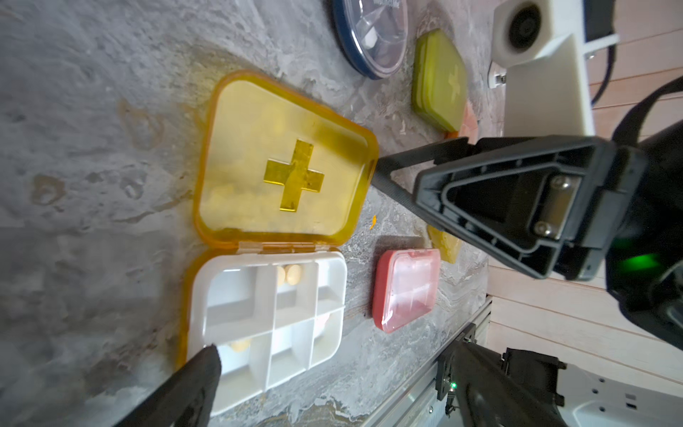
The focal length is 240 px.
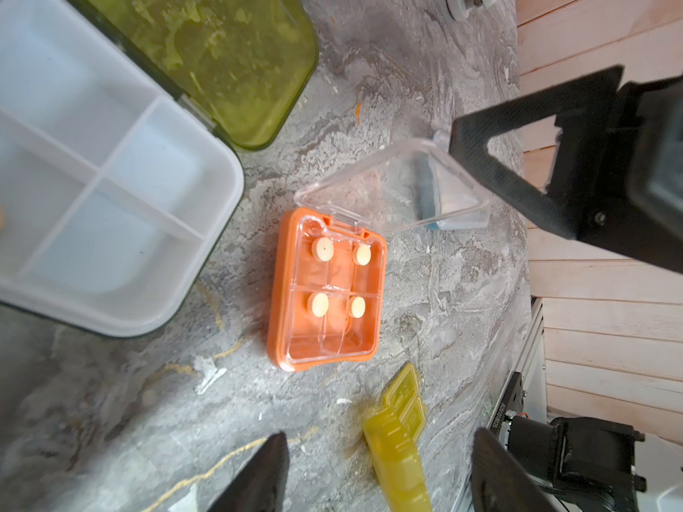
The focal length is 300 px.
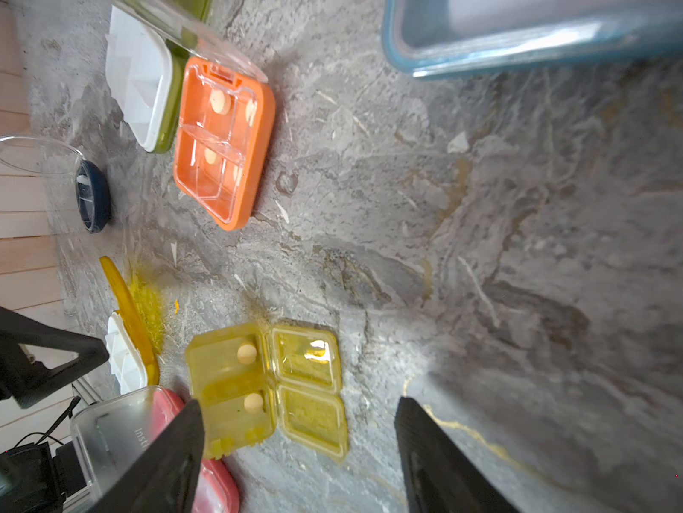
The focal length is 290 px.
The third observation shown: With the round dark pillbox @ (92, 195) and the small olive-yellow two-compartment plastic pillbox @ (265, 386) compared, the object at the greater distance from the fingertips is the round dark pillbox.
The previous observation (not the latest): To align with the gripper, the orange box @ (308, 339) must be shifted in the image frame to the right.
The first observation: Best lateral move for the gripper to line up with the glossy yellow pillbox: left.
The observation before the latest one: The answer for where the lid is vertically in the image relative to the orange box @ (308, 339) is up.
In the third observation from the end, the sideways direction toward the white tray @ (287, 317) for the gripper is left.
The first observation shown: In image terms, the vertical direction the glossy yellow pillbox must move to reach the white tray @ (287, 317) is down.
